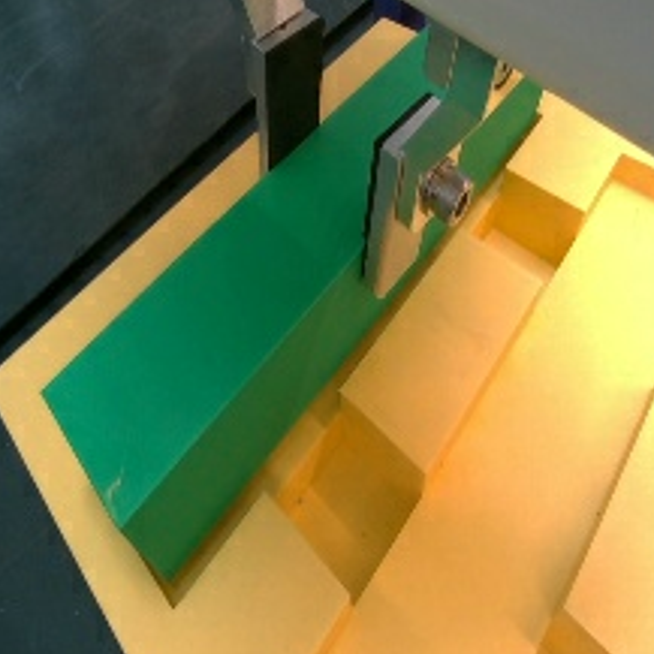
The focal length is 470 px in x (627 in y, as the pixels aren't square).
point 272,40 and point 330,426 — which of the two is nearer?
point 272,40

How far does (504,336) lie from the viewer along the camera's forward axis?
6.20 inches

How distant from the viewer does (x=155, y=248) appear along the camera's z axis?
0.186 meters

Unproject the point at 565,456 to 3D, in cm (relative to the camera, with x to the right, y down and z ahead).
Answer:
(7.2, 2.9, 14.7)

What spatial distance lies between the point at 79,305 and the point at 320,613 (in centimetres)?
12.3

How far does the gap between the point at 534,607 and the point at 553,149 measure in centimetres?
13.6

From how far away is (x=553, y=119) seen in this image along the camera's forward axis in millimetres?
206

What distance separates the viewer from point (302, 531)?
0.517 ft

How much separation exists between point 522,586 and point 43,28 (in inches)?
11.62

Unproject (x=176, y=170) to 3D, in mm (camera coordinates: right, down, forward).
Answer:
(-94, -73, 287)

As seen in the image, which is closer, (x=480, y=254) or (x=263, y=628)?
(x=263, y=628)

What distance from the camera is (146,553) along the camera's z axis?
0.108 meters

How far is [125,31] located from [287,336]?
0.228m

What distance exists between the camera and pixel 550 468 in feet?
0.478

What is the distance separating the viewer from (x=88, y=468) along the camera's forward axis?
0.101 meters

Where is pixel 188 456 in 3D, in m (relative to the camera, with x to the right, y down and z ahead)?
(-0.031, 0.022, 0.104)

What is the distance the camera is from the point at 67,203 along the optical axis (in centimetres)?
25.2

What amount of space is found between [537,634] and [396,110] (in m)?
0.122

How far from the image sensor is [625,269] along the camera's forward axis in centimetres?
17.8

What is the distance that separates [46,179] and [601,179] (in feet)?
0.875

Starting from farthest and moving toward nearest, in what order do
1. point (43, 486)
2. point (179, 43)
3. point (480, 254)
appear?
point (179, 43), point (480, 254), point (43, 486)

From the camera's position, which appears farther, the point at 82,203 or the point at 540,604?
the point at 82,203

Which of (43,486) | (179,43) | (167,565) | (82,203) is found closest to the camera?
(167,565)
